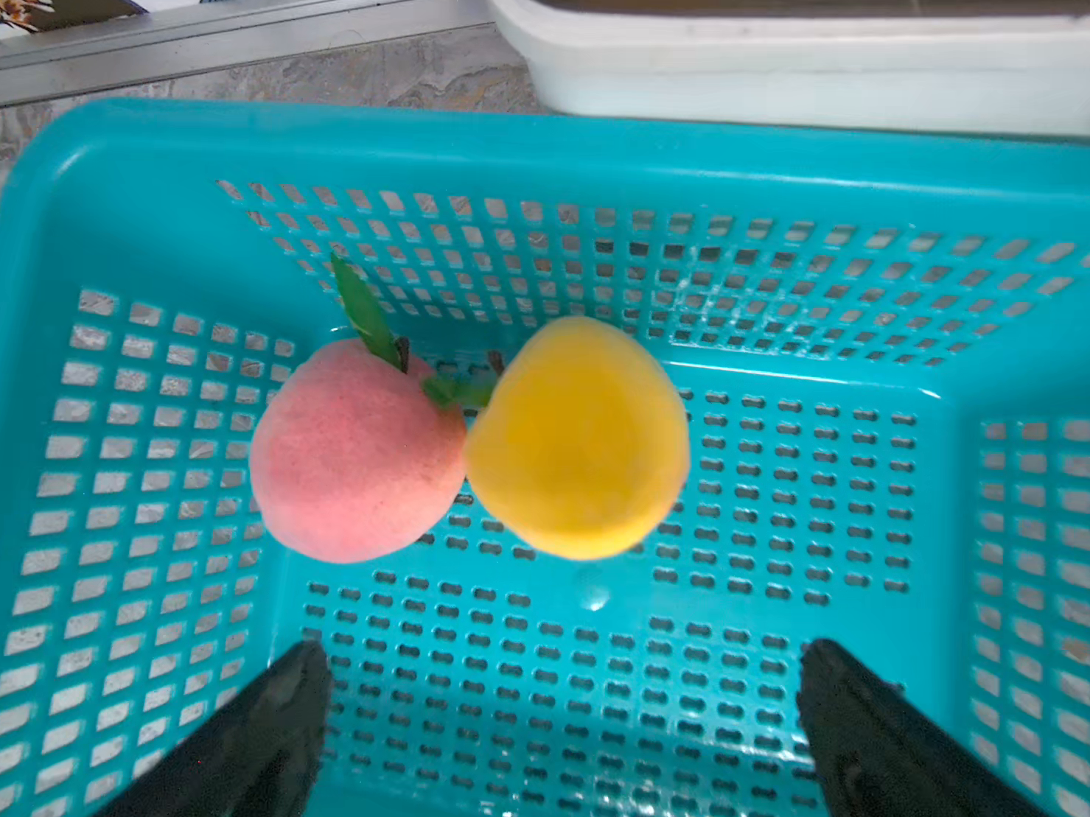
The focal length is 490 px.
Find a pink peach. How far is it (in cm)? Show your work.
Position in the image: (352, 454)
Edges: (267, 409), (451, 501)
Apparent size = √((451 − 267)² + (501 − 409)²) = 206 px
True size ≈ 6.5 cm
Distance from the camera = focal length × true size ÷ apparent size = 490 × 6.5 ÷ 206 = 15.5 cm
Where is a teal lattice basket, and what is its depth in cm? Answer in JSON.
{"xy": [637, 156], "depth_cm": 11.9}
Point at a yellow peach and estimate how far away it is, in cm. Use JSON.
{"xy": [575, 440], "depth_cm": 13.8}
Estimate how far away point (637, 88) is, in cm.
10.9
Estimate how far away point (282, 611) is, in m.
0.220
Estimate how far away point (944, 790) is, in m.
0.065
